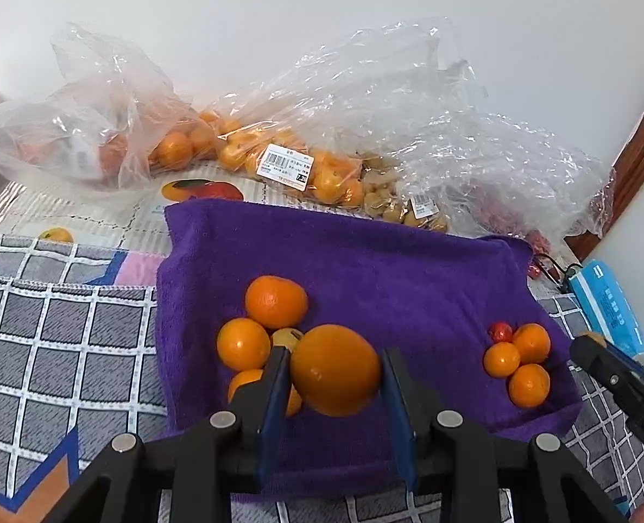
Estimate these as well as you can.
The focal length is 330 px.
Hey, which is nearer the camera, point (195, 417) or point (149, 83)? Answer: Point (195, 417).
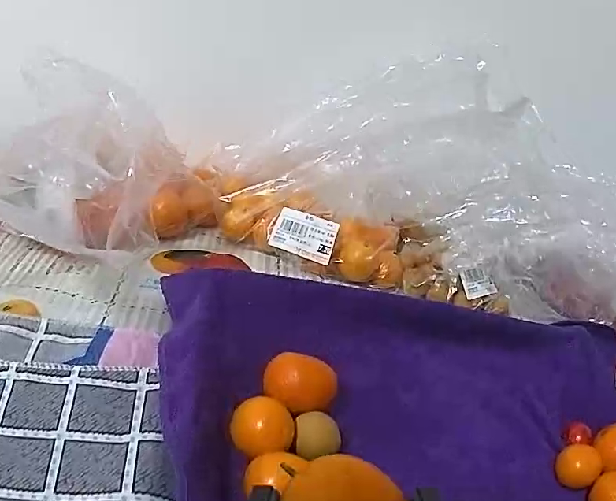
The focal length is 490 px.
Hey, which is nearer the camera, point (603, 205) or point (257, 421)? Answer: Point (257, 421).
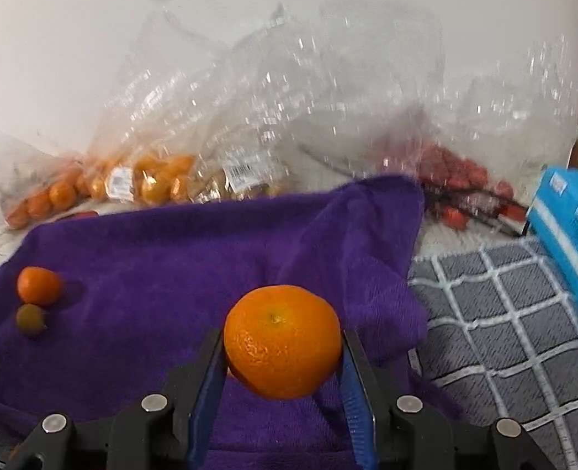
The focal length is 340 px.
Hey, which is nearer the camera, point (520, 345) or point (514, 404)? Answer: Point (514, 404).
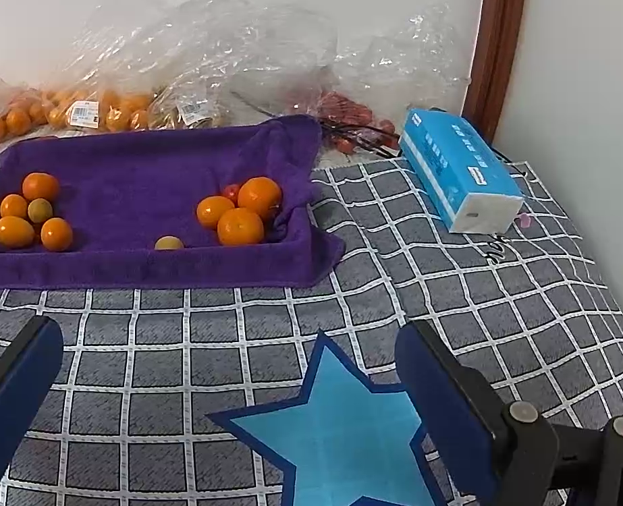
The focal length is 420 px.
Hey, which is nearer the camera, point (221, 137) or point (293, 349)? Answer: Point (293, 349).
